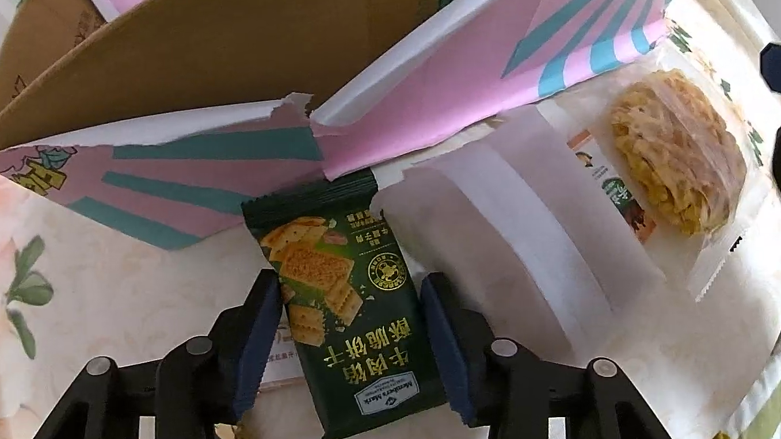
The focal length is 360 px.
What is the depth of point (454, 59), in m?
0.099
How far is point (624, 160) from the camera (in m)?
0.128
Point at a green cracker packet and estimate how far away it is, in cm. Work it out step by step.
Location: (357, 327)
Endpoints: (289, 322), (410, 280)
Apparent size = √((410 - 289)² + (322 - 280)²) = 128 px
Real size ≈ 4.2 cm
Distance from the camera = focal length × real size / apparent size = 360 × 4.2 / 128 = 11.8 cm
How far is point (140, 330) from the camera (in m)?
0.129
